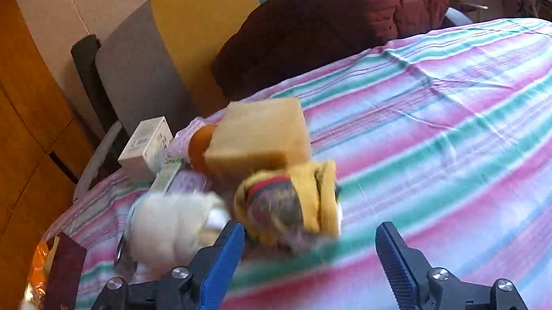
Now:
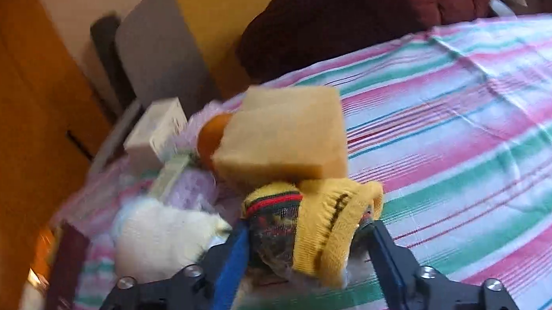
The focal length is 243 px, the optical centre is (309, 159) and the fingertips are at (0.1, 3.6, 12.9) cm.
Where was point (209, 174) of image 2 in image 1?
[199, 173]
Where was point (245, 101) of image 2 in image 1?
[226, 113]
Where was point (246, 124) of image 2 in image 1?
[229, 129]
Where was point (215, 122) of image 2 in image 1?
[203, 131]
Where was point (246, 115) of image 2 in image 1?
[228, 123]
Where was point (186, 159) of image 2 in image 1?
[179, 164]
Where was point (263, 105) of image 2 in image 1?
[241, 115]
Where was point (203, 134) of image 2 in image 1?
[193, 141]
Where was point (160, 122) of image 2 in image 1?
[151, 136]
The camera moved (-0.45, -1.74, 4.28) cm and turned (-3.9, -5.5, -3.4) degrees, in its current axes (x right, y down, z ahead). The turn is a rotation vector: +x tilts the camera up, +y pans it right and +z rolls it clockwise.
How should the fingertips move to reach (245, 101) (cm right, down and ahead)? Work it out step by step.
In image 1: (226, 113)
Lens distortion: small
Without the rotation = (226, 113) rotated by (3.9, 5.5, 3.4) degrees = (253, 93)
Shift in x = 253 − 245 = 8 px, too small to triangulate
Depth ≈ 16.5 cm
Right of the camera ≈ -4.6 cm
Down from the camera ≈ -4.1 cm
From the fingertips = (right, down, depth) − fingertips = (-4.6, -4.1, 16.5) − (0.1, 3.6, 12.9) = (-4.7, -7.7, 3.6) cm
Would the fingertips close on that exact spot? no
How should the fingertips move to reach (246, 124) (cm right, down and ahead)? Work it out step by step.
In image 1: (229, 129)
Lens distortion: small
Without the rotation = (229, 129) rotated by (3.9, 5.5, 3.4) degrees = (256, 109)
Shift in y = 109 − 124 = -15 px
Pixels from centre = 109 − 159 = -50 px
Depth = (focal length × move down − pixels from centre × move ahead) ÷ shift = (243 × (-1.74) − (-50) × 4.28) ÷ (-15) = (-422.82 − (-214)) ÷ (-15) = -208.82 ÷ (-15) = 13.9 cm
Right of the camera = (x − centre x) × depth ÷ focal length = (246 − 309) × 13.9 ÷ 243 = -3.6 cm
Down from the camera = (y − centre y) × depth ÷ focal length = (124 − 159) × 13.9 ÷ 243 = -2.0 cm
From the fingertips = (right, down, depth) − fingertips = (-3.6, -2.0, 13.9) − (0.1, 3.6, 12.9) = (-3.7, -5.6, 1.0) cm
Would the fingertips close on that exact spot? no
